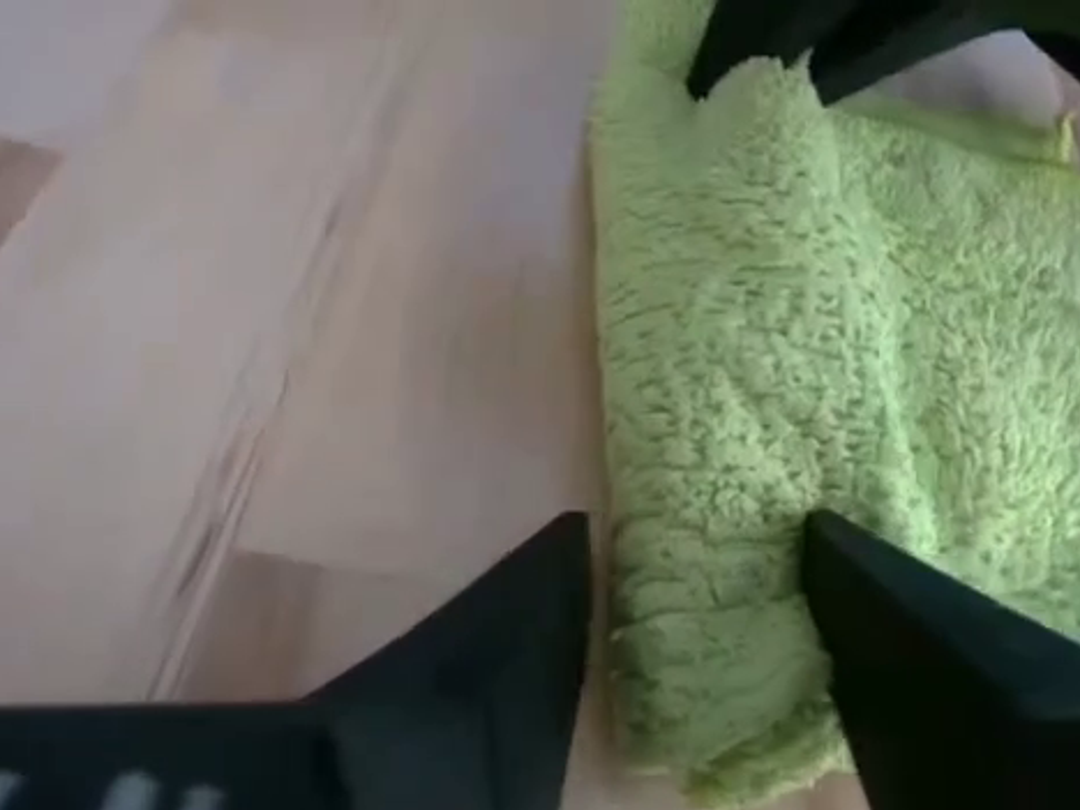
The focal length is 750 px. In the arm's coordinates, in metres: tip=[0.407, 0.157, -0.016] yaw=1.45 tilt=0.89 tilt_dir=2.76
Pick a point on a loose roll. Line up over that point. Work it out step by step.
Loose roll: at (725, 416)
Spot straight below the gripper: (699, 545)
Gap right in the image ~ 0.003 m
Gap up in the image ~ 0.019 m
Image right, in the arm's axes = (cos(yaw), sin(yaw)) = (cos(1.45), sin(1.45)) = (0.121, 0.993)
Image up, in the arm's axes = (-sin(yaw), cos(yaw)) = (-0.993, 0.121)
Move = gap right * image right + gap up * image up = 0.003 * (0.121, 0.993) + 0.019 * (-0.993, 0.121) = (-0.019, 0.005) m
Target = tip + move = (0.407, 0.157) + (-0.019, 0.005) = (0.388, 0.162) m
Distance to move = sqrt((-0.019)**2 + 0.005**2) = 0.01965 m
Lined up before the move (within 0.02 m)? 0.01965 < 0.02, so yes
